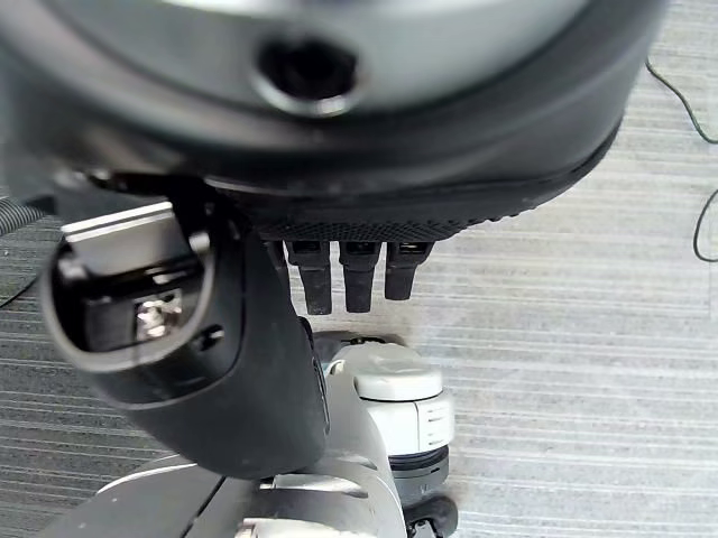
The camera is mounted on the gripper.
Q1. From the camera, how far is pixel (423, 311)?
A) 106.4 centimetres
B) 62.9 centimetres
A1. B)

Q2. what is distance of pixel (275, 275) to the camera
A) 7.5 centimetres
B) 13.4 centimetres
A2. A)

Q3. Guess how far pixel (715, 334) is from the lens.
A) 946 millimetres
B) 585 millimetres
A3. B)

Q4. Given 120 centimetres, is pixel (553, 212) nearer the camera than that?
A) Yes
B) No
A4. A)

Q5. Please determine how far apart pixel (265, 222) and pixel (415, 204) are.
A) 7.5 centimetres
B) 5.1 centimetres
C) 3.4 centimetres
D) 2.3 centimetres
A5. C)

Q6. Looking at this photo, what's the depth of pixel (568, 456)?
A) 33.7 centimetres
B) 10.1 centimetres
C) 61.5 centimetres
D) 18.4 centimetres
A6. C)

